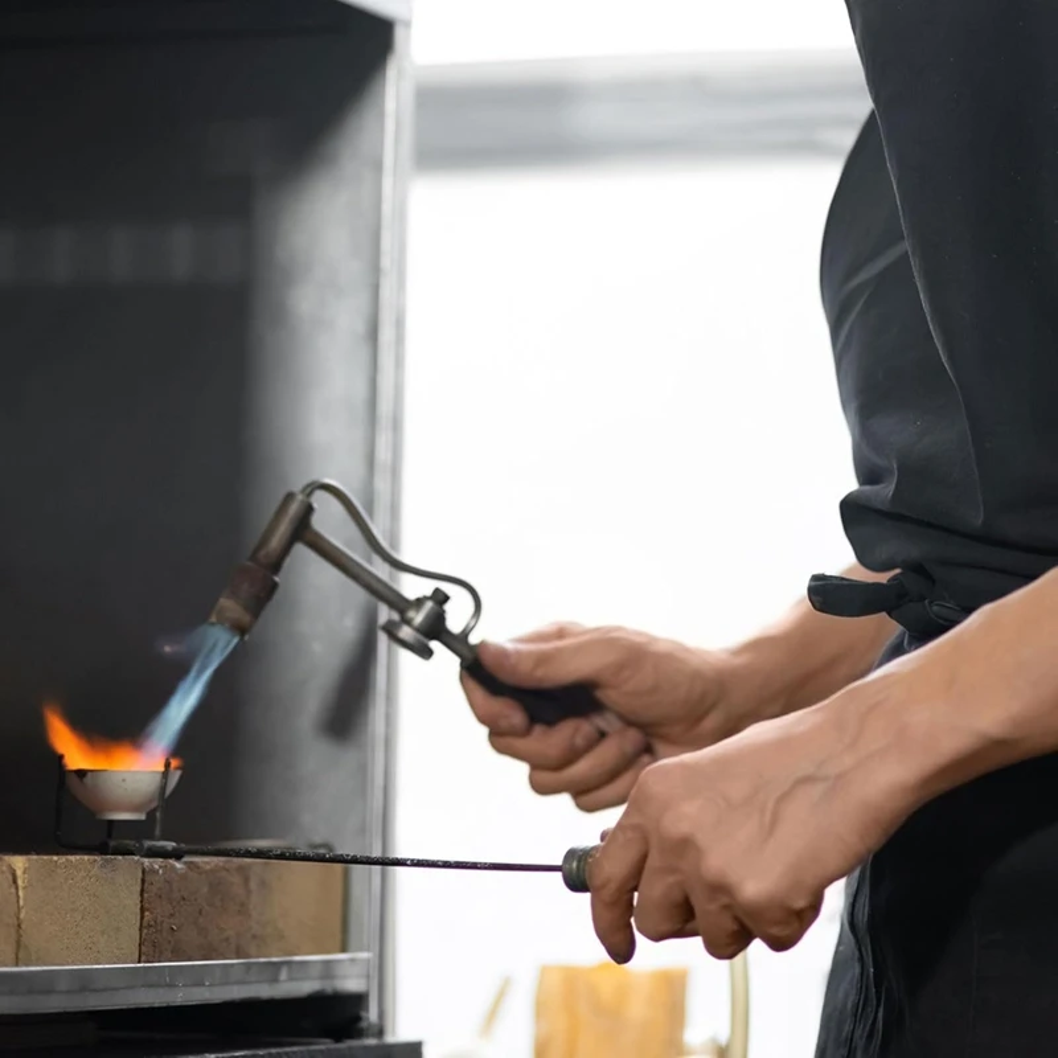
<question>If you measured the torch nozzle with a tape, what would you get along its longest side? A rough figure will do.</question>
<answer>0.1 m</answer>
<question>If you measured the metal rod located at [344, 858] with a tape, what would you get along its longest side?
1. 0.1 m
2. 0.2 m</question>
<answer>2</answer>
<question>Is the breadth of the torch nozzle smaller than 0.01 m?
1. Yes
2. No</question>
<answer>2</answer>
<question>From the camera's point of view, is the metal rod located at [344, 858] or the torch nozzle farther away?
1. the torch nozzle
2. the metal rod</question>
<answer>1</answer>
